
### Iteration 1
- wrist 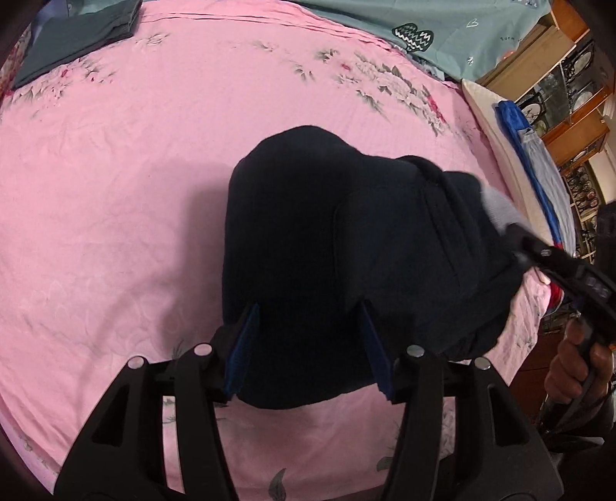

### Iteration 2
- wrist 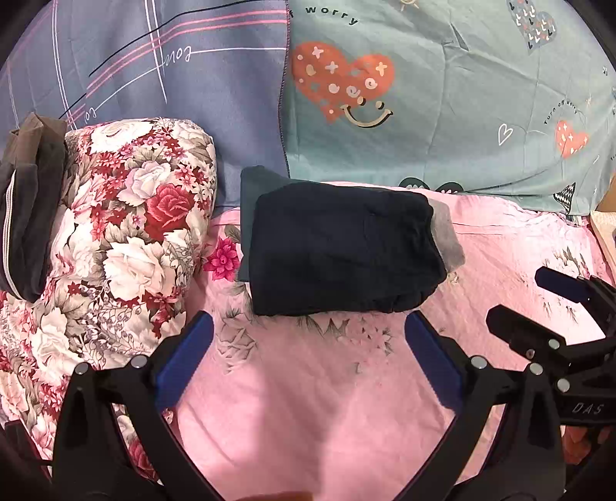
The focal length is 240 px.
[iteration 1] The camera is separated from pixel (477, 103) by 500 millimeters.
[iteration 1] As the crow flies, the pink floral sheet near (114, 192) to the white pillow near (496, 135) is 818 millimeters.
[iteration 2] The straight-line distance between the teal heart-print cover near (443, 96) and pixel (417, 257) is 268 millimeters.
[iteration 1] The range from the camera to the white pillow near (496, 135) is 464 millimeters.
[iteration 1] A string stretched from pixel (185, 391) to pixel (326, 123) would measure 266 millimeters.
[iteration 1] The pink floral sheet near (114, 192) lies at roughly 136 millimeters from the camera.
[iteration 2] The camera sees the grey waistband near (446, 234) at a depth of 255 millimeters.
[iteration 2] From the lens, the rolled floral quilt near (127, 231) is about 187 millimeters away.
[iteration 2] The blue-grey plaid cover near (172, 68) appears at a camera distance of 240 millimeters.
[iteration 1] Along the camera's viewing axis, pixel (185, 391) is 53 millimeters out.
